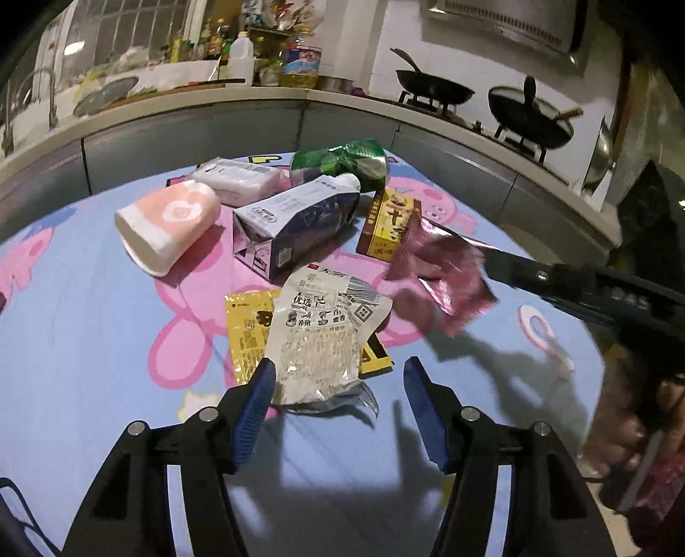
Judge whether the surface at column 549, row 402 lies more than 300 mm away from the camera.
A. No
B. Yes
A
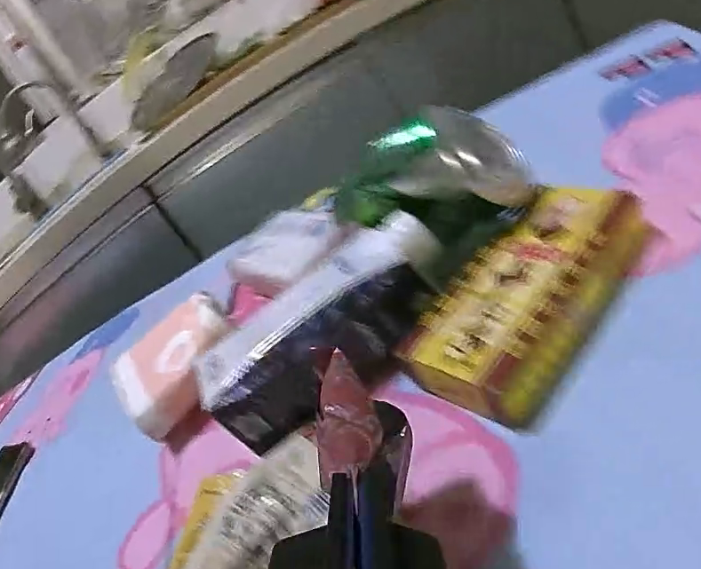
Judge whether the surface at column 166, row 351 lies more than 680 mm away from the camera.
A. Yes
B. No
B
